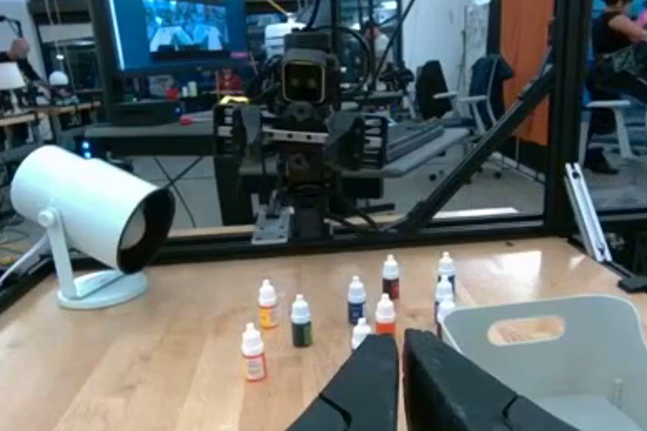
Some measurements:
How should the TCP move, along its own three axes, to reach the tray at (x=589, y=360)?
right 17.0 cm, down 15.6 cm, forward 24.8 cm
